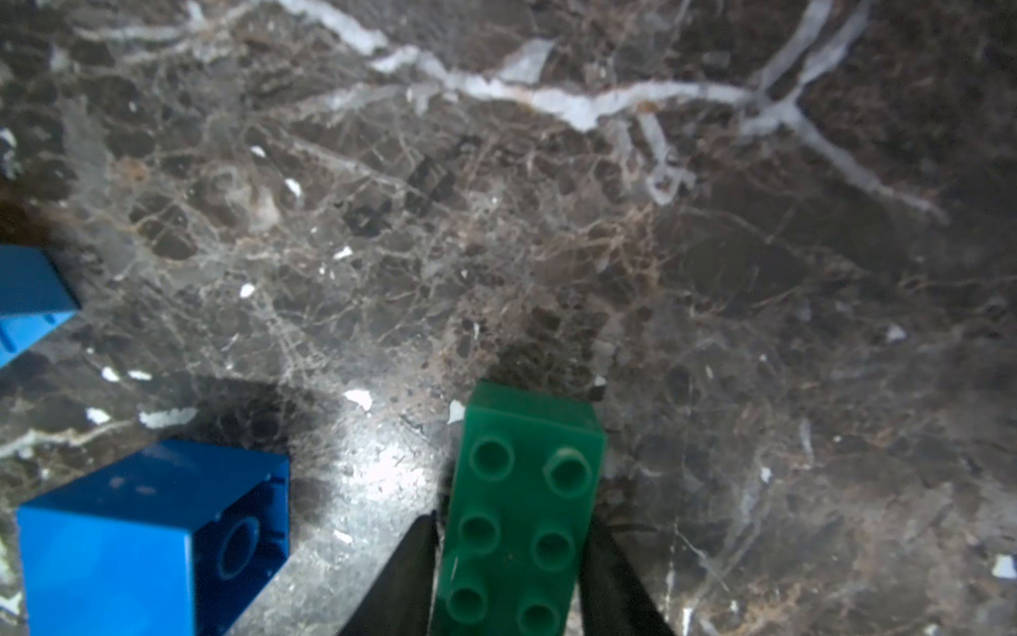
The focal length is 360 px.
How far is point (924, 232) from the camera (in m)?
0.085
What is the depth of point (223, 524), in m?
0.086
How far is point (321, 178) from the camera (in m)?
0.092
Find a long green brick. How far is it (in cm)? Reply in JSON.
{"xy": [531, 453], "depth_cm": 7.9}
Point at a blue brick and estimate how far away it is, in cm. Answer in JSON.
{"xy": [157, 544], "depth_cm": 7.3}
